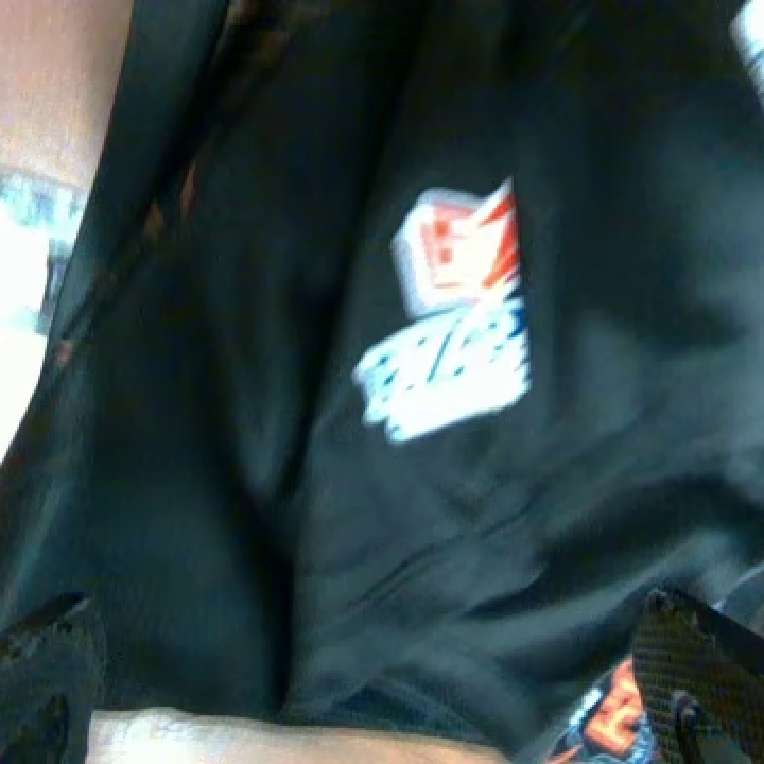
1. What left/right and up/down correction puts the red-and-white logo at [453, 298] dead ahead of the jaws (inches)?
right by 0.8 inches, up by 0.8 inches
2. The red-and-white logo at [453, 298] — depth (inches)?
6.2 inches
